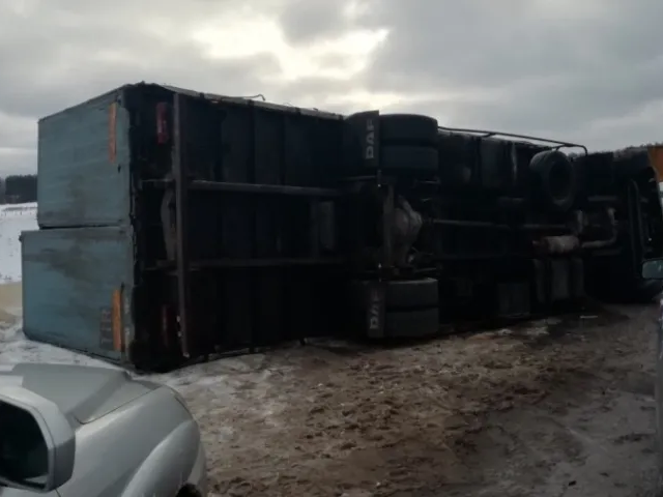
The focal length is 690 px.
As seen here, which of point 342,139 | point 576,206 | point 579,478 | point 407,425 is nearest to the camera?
point 579,478

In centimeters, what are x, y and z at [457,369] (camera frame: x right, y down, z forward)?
(124, 119, 675)

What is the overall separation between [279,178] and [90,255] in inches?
85.6

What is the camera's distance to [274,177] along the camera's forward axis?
7.81 m

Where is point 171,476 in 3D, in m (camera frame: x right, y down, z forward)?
(-0.51, 0.73, 2.24)

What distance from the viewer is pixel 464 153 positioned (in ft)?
30.2

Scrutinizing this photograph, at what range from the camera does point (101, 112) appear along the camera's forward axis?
24.1 ft

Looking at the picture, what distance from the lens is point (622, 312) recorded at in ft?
34.6

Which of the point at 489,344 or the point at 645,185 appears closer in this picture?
the point at 489,344

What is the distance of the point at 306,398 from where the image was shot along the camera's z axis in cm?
589

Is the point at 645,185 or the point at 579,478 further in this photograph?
the point at 645,185

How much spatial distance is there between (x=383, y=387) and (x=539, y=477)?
2.14m

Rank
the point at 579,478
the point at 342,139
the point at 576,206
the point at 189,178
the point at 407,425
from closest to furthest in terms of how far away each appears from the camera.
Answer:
the point at 579,478
the point at 407,425
the point at 189,178
the point at 342,139
the point at 576,206

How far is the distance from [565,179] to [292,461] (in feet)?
23.5

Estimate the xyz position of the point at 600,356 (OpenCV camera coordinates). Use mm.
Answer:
(2903, 1170, 7313)

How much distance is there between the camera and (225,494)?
4.03 m

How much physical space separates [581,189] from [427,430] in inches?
287

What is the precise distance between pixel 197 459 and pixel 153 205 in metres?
4.75

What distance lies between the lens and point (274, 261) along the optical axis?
7.55 m

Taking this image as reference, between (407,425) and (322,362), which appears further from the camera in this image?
(322,362)

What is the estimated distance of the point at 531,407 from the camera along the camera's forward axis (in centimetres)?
558

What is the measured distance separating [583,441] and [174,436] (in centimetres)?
336

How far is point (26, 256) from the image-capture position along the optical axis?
8.86 metres
